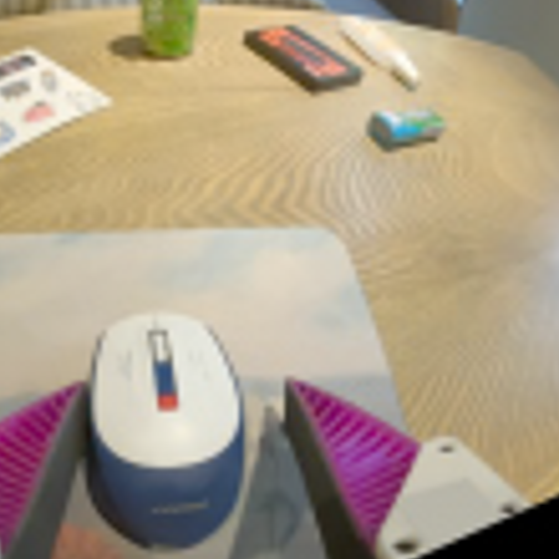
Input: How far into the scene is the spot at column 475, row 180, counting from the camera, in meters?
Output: 0.379 meters.
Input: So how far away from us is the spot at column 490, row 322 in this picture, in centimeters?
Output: 28.4 centimeters.
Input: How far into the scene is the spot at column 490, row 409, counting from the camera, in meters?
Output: 0.245 meters.
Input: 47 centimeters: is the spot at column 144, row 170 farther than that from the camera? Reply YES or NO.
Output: NO.
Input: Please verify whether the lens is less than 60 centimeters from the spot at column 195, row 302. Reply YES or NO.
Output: YES.
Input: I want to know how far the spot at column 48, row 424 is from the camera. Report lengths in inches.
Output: 4.8 inches.
